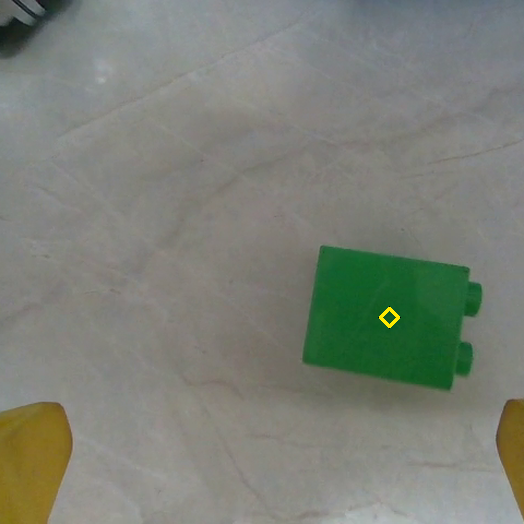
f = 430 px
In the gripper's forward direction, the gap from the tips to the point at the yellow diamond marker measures 0.9 in.
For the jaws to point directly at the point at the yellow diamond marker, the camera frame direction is up.
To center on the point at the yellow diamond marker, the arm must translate right.
